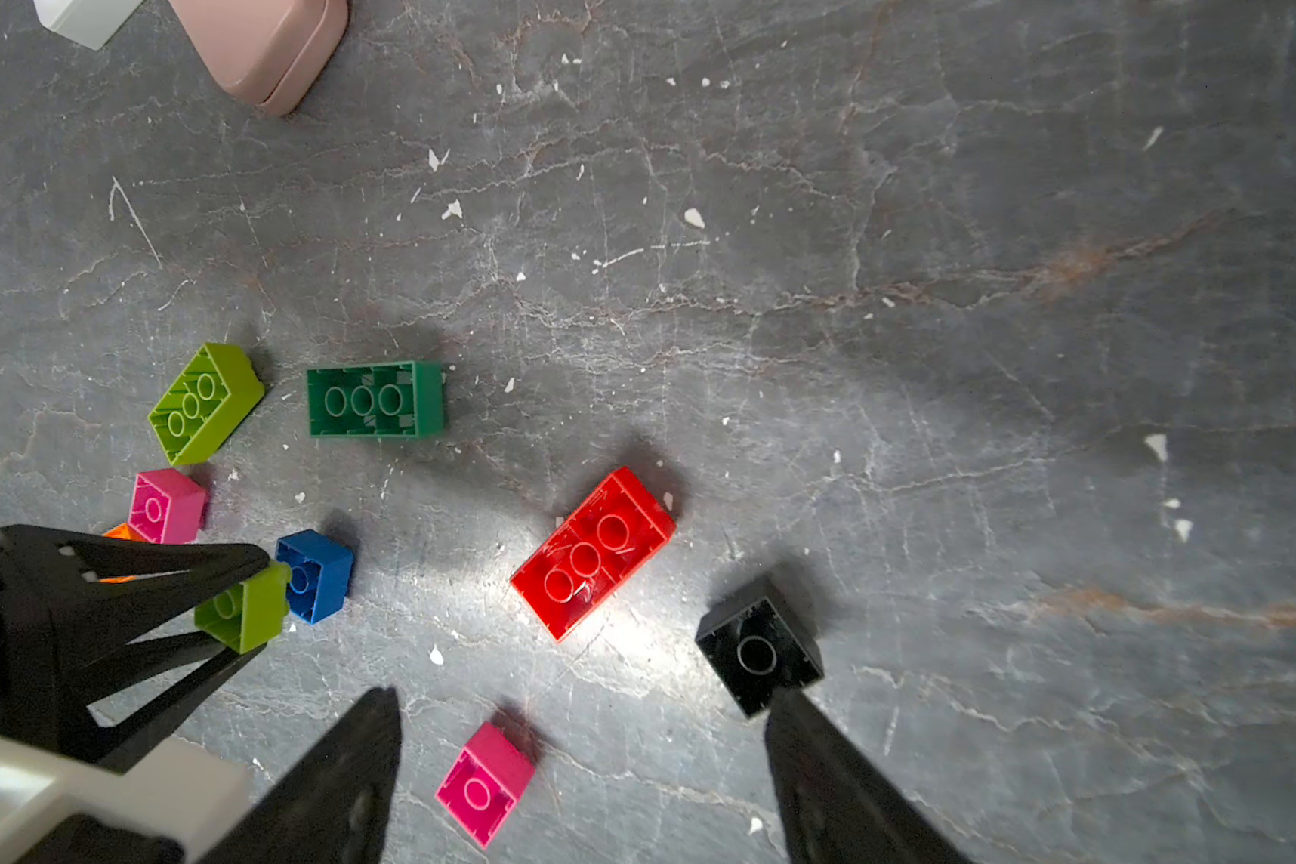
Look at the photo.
Input: Can you estimate how long the longer lime green oblong brick seen at [217, 388] is? Reply in plain English.
Output: Approximately 7.1 cm.
Input: How far do you reckon the blue brick seen at [318, 558] is from the longer lime green oblong brick seen at [217, 388]? Reply in plain English.
Output: 10.5 cm
Input: Set the gripper width for the longer lime green oblong brick seen at [217, 388]: how wide is it? Reply in plain English.
Output: 4.1 cm, roughly.
